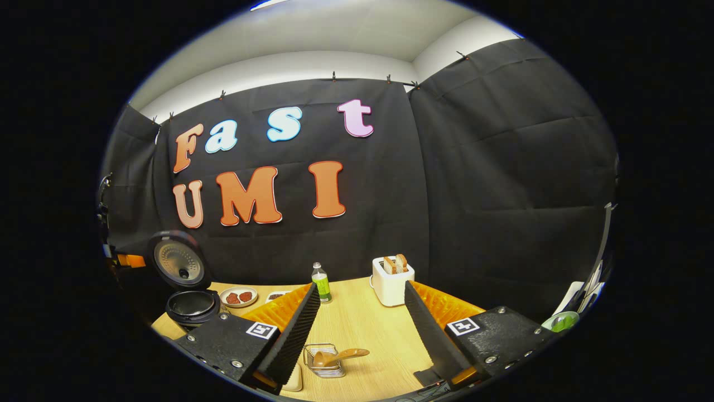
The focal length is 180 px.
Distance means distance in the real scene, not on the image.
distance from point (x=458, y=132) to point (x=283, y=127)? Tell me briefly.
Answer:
Around 93.5 cm.
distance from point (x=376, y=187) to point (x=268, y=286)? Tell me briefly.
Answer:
Around 86.6 cm.
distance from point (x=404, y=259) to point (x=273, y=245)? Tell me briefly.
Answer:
Around 66.4 cm.
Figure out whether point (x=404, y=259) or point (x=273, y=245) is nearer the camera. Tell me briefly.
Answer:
Point (x=404, y=259) is in front.
